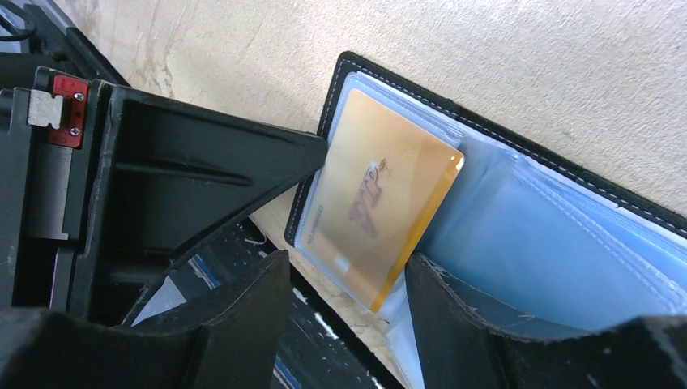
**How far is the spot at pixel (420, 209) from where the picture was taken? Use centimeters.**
Somewhere near 13.3 cm.

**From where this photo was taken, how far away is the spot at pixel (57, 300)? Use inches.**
Looks like 4.3 in.

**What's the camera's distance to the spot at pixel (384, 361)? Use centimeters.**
Roughly 18.1 cm.

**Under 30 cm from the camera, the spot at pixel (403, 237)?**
Yes.

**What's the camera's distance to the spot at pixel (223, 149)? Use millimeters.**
Roughly 130 mm.

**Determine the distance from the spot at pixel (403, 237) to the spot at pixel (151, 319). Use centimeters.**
My estimate is 9.3 cm.

